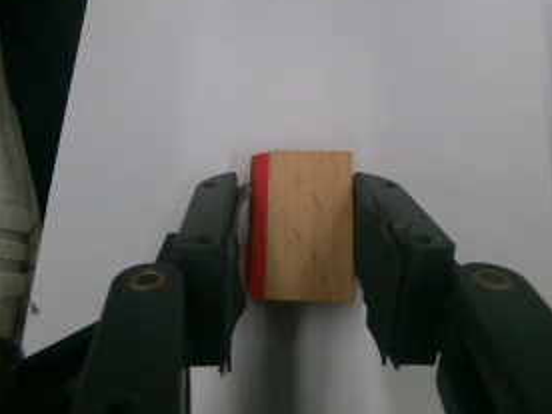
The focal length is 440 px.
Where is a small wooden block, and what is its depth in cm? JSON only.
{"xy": [307, 229], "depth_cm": 8.6}
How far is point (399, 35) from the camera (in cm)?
13.0
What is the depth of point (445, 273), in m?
0.07
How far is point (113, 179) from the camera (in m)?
0.12
